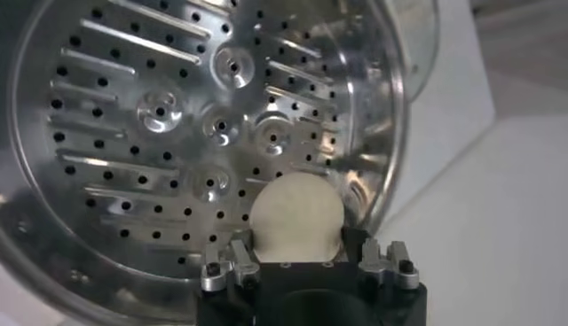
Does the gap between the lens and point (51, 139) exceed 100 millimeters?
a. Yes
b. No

a.

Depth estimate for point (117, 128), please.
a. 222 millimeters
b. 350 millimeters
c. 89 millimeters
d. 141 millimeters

a.

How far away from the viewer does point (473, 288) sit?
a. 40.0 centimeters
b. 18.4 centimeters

a.

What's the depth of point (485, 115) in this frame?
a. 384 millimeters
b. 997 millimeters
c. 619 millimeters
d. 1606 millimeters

c.

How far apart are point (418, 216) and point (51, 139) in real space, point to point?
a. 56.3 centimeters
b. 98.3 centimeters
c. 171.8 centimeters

a.

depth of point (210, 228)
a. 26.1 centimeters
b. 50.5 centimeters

a.

